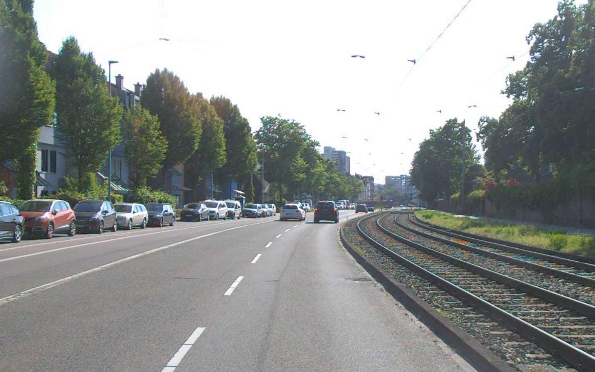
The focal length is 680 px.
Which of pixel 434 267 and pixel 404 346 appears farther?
pixel 434 267

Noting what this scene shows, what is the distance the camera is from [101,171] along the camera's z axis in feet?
165

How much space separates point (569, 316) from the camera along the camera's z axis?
31.2 feet

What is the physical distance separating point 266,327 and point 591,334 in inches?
159

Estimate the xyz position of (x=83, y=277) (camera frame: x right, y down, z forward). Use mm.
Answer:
(-4141, 1689, 13125)

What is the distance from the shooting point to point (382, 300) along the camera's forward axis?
1096 cm

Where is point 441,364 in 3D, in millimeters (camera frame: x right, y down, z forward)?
(1389, 1637, 6430)

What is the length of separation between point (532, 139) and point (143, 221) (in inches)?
1405

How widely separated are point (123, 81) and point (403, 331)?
6848cm

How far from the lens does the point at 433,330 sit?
847 centimetres

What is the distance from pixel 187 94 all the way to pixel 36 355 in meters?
57.4

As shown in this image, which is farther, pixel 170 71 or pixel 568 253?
pixel 170 71

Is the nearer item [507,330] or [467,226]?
[507,330]

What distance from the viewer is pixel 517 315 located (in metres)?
9.64

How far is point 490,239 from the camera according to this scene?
2859cm

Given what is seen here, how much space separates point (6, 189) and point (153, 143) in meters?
28.2

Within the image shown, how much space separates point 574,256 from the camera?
19571 mm

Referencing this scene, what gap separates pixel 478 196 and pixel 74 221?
54.9 metres

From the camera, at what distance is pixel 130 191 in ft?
199

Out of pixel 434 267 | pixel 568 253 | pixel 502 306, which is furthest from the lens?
pixel 568 253

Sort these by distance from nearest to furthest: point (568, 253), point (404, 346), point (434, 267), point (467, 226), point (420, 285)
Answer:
point (404, 346) < point (420, 285) < point (434, 267) < point (568, 253) < point (467, 226)

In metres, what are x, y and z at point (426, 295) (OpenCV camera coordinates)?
(2.12, 1.72, 11.09)

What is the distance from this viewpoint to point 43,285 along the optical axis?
38.9ft
